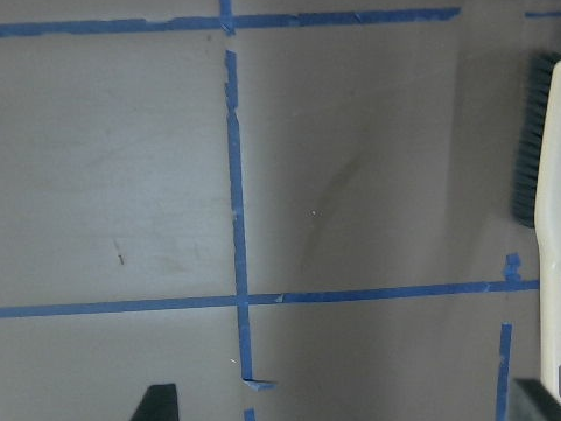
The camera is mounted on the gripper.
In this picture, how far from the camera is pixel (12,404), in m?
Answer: About 0.509 meters.
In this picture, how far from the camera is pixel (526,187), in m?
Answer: About 0.458 meters.
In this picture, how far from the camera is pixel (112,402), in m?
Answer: About 0.510 meters.
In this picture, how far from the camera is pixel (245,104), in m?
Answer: About 0.439 meters.
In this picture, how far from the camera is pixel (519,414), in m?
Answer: About 0.138 meters.
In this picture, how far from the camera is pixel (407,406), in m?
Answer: About 0.514 meters.
